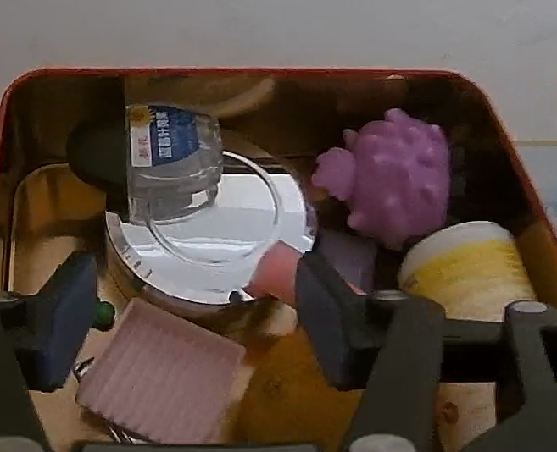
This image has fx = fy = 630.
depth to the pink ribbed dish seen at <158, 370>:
193 mm.
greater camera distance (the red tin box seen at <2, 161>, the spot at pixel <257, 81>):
The spot at pixel <257, 81>.
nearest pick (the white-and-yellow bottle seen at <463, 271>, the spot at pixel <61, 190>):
The white-and-yellow bottle seen at <463, 271>.
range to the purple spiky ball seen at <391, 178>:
225 mm.
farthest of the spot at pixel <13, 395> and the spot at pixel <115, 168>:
The spot at pixel <115, 168>.
